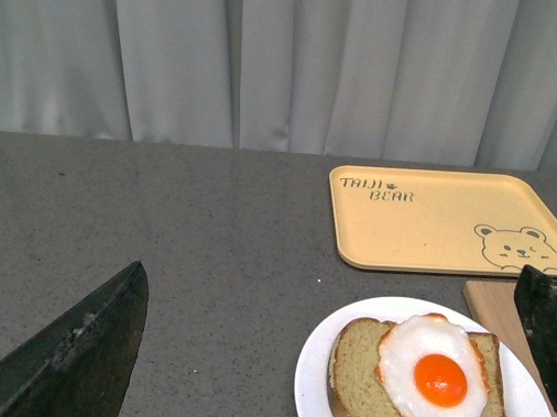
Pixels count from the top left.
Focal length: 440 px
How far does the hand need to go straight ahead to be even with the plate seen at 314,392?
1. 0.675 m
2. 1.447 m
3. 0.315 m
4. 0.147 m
4.
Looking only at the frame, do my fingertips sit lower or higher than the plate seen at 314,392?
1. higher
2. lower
1.
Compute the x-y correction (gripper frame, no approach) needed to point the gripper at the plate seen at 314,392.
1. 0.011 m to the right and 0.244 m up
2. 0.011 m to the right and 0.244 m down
2.
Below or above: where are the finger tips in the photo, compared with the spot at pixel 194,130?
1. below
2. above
1.
